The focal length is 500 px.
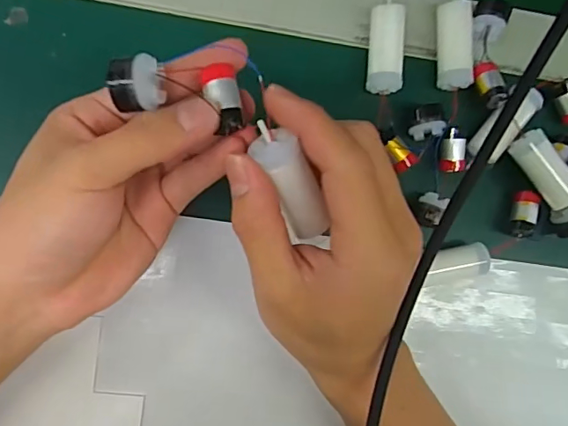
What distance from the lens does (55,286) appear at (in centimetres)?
20.2

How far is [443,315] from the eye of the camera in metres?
0.329

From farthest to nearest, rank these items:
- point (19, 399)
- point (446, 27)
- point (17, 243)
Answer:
point (446, 27) > point (19, 399) > point (17, 243)

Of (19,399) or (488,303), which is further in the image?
(488,303)

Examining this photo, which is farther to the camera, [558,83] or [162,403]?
[558,83]

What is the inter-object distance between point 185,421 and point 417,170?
210 mm

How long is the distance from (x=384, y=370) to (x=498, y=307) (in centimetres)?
14.6

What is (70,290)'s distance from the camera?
20.7 centimetres

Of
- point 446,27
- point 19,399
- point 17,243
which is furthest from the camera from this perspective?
point 446,27

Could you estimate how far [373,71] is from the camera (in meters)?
0.311

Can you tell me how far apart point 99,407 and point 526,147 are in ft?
0.991

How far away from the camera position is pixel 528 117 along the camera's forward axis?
325mm

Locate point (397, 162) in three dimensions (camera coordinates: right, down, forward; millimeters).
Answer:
(69, -30, 313)

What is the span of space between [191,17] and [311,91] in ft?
0.282

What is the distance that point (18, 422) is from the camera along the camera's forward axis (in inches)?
10.85

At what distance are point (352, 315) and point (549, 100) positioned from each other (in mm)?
227

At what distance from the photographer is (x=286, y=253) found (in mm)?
205

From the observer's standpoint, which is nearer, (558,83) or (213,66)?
(213,66)

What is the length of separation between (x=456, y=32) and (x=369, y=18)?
0.175 feet

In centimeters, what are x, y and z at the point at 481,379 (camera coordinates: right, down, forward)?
(12.9, 11.1, 33.1)

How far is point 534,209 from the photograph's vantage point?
1.072 ft

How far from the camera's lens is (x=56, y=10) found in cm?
28.9

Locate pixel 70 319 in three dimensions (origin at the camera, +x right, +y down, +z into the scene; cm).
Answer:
(-9.6, 4.9, 21.5)
